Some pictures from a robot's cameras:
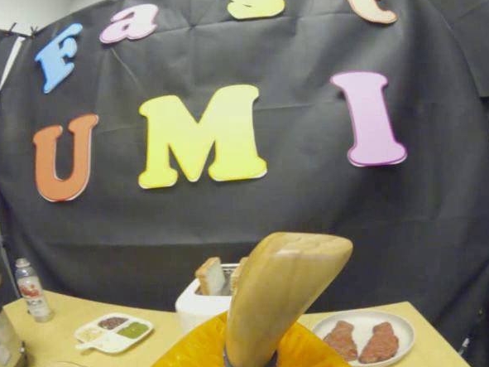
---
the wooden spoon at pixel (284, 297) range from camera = 79 millimetres
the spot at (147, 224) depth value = 693 millimetres
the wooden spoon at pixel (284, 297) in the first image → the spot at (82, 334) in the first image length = 605 millimetres
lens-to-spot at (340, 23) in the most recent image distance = 714 millimetres
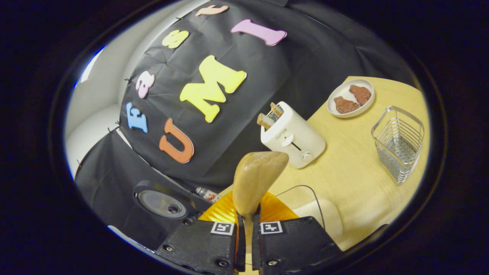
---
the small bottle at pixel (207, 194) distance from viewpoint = 529 millimetres
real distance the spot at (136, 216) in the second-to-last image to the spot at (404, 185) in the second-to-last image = 745 millimetres
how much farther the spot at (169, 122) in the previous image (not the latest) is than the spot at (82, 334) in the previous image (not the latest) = 301 millimetres
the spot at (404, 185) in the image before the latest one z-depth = 632 millimetres
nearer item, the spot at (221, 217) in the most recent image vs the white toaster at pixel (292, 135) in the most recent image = the spot at (221, 217) in the most recent image
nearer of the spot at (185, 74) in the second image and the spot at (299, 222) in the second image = the spot at (299, 222) in the second image
